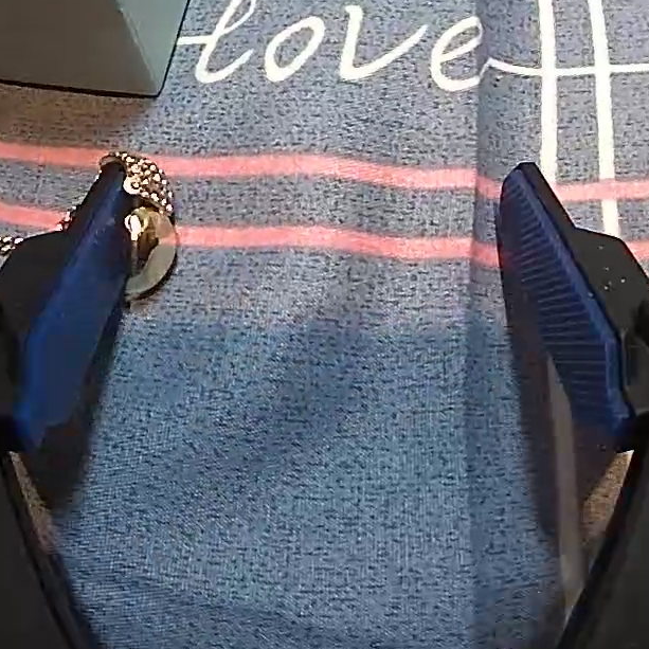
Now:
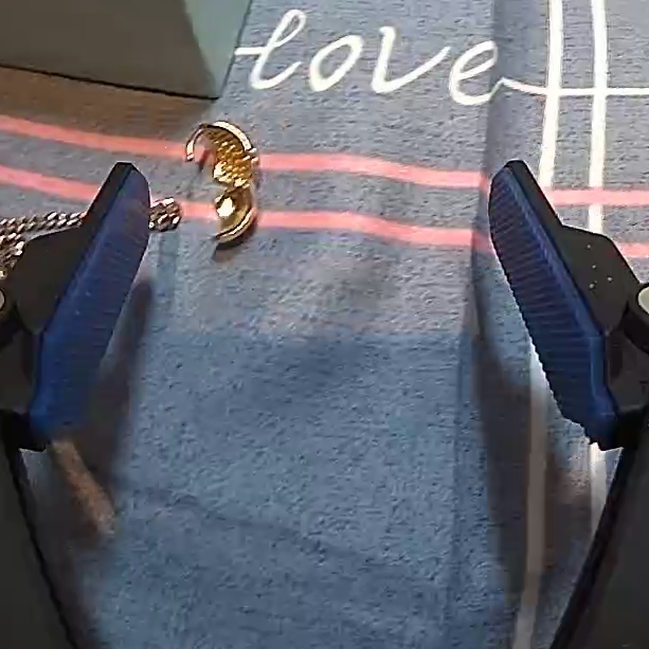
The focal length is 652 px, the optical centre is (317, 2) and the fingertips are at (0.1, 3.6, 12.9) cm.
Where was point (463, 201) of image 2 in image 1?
[455, 205]
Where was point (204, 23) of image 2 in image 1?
[133, 0]
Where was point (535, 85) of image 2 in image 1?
[527, 66]
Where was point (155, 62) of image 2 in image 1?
[82, 54]
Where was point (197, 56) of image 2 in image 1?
[128, 42]
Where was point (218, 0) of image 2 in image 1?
out of view
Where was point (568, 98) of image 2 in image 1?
[566, 79]
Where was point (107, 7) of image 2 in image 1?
out of view
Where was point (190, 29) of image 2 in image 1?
[115, 5]
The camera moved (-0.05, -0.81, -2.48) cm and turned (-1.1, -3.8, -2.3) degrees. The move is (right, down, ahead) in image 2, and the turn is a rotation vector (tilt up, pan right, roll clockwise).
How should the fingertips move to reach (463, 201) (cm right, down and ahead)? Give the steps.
Match in image 1: (455, 205)
Lens distortion: small
Corrected for the turn = (455, 205) rotated by (1.1, 3.8, 2.3) degrees = (492, 201)
Disparity in x = 492 - 463 = 29 px
Pixels from centre = 492 - 317 = 175 px
Depth = (focal length * move right - pixels from centre * move ahead) / disparity = (652 * (-0.05) - 175 * (-2.48)) / 29 = (-32.6 - (-434)) / 29 = 401.4 / 29 = 13.8 cm
Right of the camera ≈ 3.3 cm
Down from the camera ≈ 4.4 cm
Offset = (right, down, depth) - fingertips = (3.3, 4.4, 13.8) - (0.1, 3.6, 12.9) = (3.2, 0.8, 0.9) cm
Between the fingers? maybe
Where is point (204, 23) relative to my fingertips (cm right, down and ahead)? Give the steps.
Match in image 1: (133, 0)
Lens distortion: small
Corrected for the turn = (133, 0) rotated by (1.1, 3.8, 2.3) degrees = (179, -19)
Disparity in y = -19 - 23 = -42 px
Pixels from centre = -19 - 2 = -21 px
Depth = (focal length * move down - pixels from centre * move ahead) / disparity = (652 * (-0.81) - (-21) * (-2.48)) / (-42) = (-528.12 - 52.08) / (-42) = -580.2 / (-42) = 13.8 cm
Right of the camera = (x - centre x) * depth / focal length = (204 - 317) * 13.8 / 652 = -2.4 cm
Down from the camera = (y - centre y) * depth / focal length = (23 - 2) * 13.8 / 652 = 0.4 cm
Offset = (right, down, depth) - fingertips = (-2.4, 0.4, 13.8) - (0.1, 3.6, 12.9) = (-2.5, -3.2, 0.9) cm
Between the fingers? no
